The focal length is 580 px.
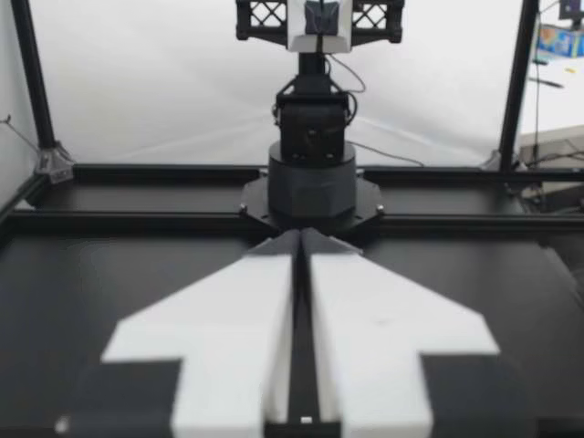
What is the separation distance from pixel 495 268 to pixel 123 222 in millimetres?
491

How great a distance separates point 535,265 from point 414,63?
381mm

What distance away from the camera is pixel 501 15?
0.860m

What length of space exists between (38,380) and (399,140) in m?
0.663

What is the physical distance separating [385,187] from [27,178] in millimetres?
560

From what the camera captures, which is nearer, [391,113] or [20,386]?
[20,386]

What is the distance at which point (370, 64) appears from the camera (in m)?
0.921

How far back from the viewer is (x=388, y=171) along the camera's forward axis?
37.06 inches

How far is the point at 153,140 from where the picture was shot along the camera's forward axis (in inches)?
39.38

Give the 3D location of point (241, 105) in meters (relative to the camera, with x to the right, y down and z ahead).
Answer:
(-0.115, -0.186, 0.977)

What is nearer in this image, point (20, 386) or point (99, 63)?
point (20, 386)

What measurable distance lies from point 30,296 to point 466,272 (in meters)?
0.507

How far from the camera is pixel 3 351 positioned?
572mm

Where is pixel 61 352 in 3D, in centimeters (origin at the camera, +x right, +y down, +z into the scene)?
(-24.5, 13.5, 57.4)

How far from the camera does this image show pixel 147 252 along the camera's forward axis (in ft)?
2.453

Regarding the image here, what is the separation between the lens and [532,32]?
82.6 centimetres

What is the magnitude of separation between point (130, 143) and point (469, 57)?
0.577m

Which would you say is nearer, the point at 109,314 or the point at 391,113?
the point at 109,314

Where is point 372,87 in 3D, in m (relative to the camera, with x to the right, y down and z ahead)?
(0.101, -0.208, 0.938)

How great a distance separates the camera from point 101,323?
61.7cm

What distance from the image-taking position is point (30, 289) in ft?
2.205
